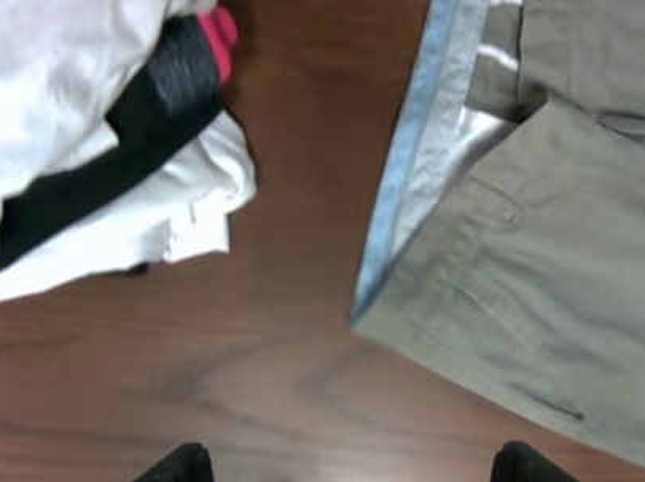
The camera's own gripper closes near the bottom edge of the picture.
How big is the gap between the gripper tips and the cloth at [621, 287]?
13.6in.
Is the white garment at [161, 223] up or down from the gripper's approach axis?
Down.
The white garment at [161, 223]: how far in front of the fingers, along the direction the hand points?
9.0in.
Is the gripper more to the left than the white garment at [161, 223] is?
No.
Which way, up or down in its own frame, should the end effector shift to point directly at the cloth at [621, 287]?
Down.
